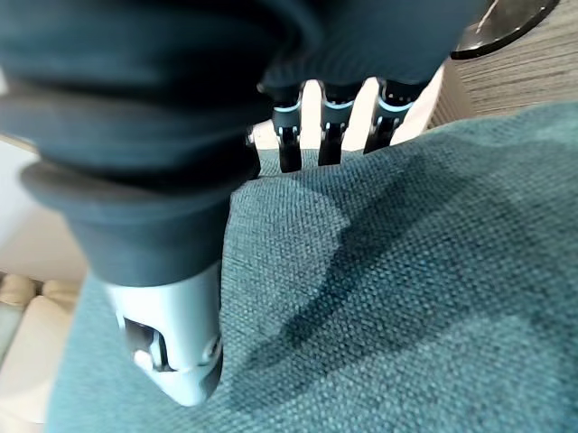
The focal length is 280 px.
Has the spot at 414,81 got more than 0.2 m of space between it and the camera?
no
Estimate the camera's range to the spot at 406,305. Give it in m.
0.10
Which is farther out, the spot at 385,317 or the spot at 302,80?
spot at 385,317
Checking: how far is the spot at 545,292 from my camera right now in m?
0.08
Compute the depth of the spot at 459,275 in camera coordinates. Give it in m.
0.10
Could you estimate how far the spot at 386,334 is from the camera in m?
0.10
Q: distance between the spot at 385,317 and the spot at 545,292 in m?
0.05
